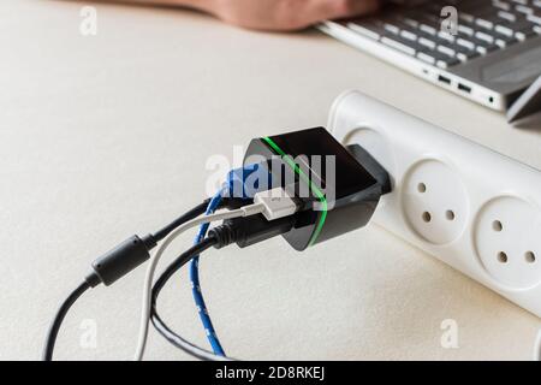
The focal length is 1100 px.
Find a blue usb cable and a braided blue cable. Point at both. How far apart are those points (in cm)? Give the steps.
Blue usb cable: pixel (238, 193), depth ≈ 51.5 cm
Braided blue cable: pixel (197, 284), depth ≈ 49.4 cm
Offset in the image plane ≈ 4.5 cm
Depth offset = 51.5 - 49.4 = 2.1 cm
Straight-line distance = √(offset in the image plane² + depth offset²) = √(4.5² + 2.1²) = 5.0 cm
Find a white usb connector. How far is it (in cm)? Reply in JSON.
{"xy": [275, 203], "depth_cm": 50.2}
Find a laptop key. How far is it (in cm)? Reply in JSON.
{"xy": [399, 45], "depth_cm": 73.2}
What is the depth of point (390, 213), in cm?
55.2
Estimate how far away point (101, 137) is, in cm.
64.1
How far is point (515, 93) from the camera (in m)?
0.672
